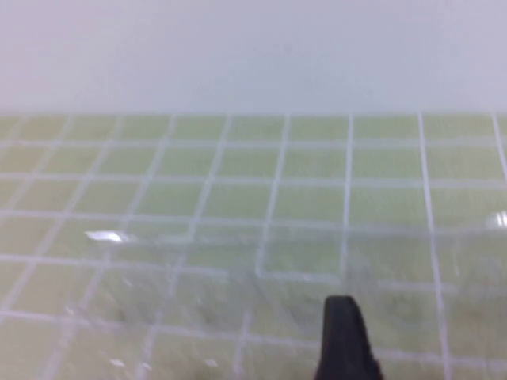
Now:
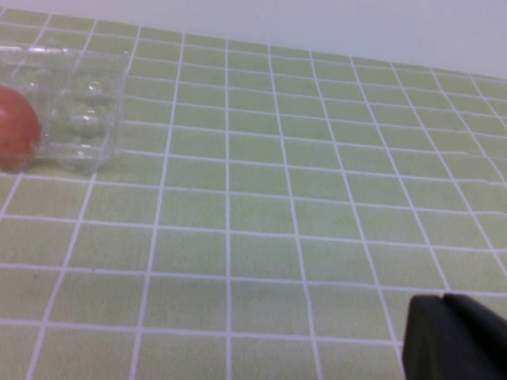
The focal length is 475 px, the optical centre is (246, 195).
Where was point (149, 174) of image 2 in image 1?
out of view
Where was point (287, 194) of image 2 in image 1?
out of view
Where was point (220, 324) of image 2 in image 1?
out of view
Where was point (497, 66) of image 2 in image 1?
out of view
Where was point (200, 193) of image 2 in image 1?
out of view
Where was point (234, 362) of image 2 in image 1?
out of view
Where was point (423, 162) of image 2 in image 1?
out of view
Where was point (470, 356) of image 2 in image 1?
on the gripper
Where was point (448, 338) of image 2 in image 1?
on the gripper
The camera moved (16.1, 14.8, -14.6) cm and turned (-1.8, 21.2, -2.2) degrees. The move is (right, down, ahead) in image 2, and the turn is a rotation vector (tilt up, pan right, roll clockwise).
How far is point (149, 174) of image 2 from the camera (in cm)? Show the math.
Same point in image 1: out of view, so can't triangulate
Depth by eye ≈ 34.7 cm
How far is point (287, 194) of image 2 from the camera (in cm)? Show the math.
Same point in image 1: out of view, so can't triangulate
Depth by eye ≈ 35.5 cm
